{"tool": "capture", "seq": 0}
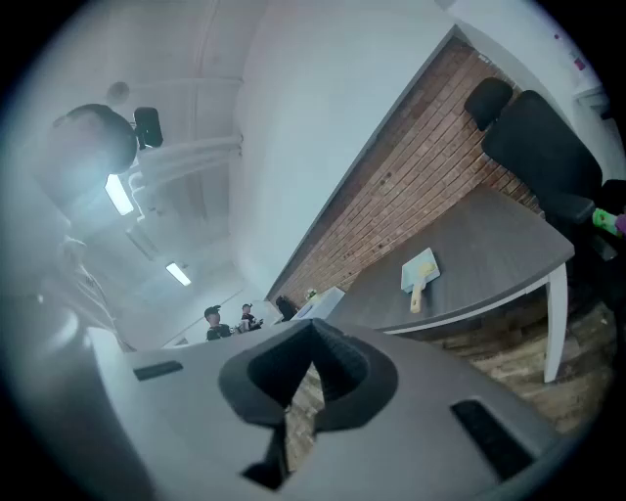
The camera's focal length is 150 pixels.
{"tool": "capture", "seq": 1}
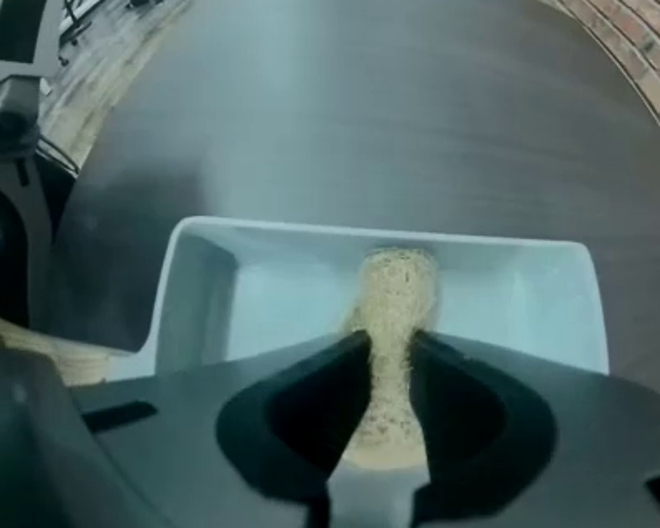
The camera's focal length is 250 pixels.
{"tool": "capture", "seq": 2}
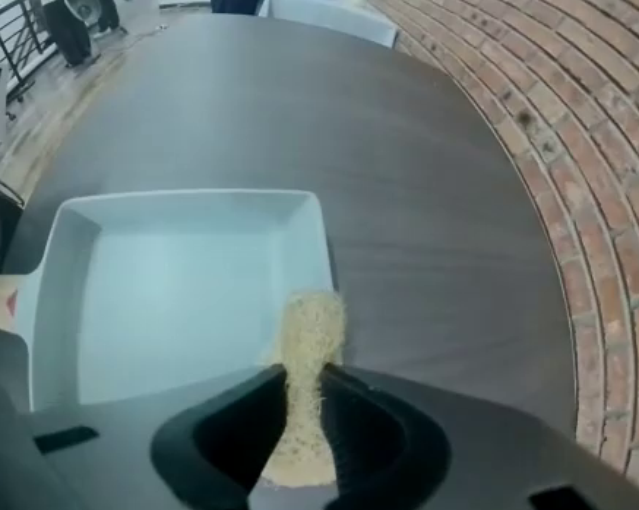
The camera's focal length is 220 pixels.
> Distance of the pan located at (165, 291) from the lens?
0.134m
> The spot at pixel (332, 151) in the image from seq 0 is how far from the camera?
0.940m
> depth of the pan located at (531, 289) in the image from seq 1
0.118m
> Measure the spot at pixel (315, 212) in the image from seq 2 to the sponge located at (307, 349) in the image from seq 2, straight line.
0.092m
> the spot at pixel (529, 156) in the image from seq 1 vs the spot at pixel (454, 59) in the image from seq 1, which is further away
the spot at pixel (454, 59) in the image from seq 1
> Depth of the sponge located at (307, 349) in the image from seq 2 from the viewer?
0.105m
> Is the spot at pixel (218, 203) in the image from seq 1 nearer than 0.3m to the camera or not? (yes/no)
yes
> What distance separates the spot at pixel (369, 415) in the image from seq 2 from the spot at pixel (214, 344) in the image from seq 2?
0.109m
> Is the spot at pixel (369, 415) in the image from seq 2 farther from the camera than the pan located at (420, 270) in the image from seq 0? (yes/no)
no
